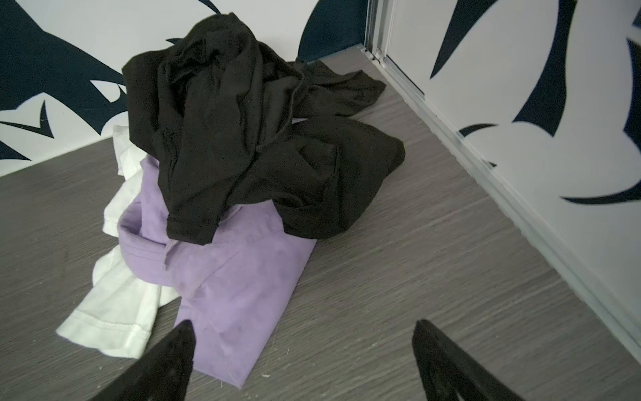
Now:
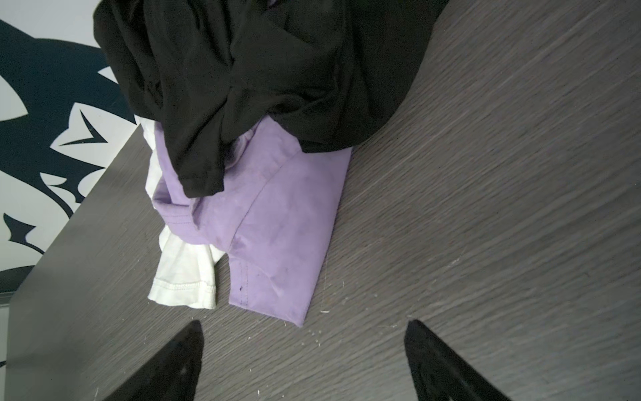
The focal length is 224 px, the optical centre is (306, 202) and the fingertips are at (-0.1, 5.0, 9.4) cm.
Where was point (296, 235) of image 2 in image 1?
[257, 297]
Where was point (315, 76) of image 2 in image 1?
[313, 190]
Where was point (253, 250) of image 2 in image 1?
[212, 303]
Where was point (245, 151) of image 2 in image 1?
[236, 214]
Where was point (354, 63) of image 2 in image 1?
[336, 189]
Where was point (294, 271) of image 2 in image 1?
[249, 331]
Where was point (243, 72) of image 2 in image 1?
[265, 168]
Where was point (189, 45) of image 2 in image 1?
[226, 129]
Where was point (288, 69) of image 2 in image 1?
[296, 178]
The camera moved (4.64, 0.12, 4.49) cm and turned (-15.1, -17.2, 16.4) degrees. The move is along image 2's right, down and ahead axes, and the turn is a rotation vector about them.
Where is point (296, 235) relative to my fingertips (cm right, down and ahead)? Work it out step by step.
Match in image 1: (257, 297)
Lens distortion: small
Without the rotation = (257, 297) rotated by (15.1, 17.2, -16.4) degrees = (344, 233)
Disparity in x = 344 - 296 = 48 px
Pixels from centre = 344 - 306 = 38 px
Depth = (focal length * move right - pixels from centre * move ahead) / disparity = (224 * 4.64 - 38 * 4.49) / 48 = (1039.36 - 170.62) / 48 = 868.74 / 48 = 18.1 cm
Right of the camera ~ -0.8 cm
Down from the camera ~ 2.5 cm
Offset = (right, down, depth) - fingertips = (-0.8, 2.5, 18.1) - (-0.1, 5.0, 9.4) = (-0.7, -2.5, 8.7) cm
Would the fingertips close on that exact spot? no
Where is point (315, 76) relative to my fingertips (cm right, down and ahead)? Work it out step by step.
Match in image 1: (313, 190)
Lens distortion: small
Without the rotation = (313, 190) rotated by (15.1, 17.2, -16.4) degrees = (371, 114)
Disparity in x = 371 - 315 = 56 px
Pixels from centre = 371 - 306 = 65 px
Depth = (focal length * move right - pixels from centre * move ahead) / disparity = (224 * 4.64 - 65 * 4.49) / 56 = (1039.36 - 291.85) / 56 = 747.51 / 56 = 13.3 cm
Right of the camera ~ 0.5 cm
Down from the camera ~ -7.0 cm
Offset = (right, down, depth) - fingertips = (0.5, -7.0, 13.3) - (-0.1, 5.0, 9.4) = (0.6, -12.0, 3.9) cm
Would the fingertips close on that exact spot? no
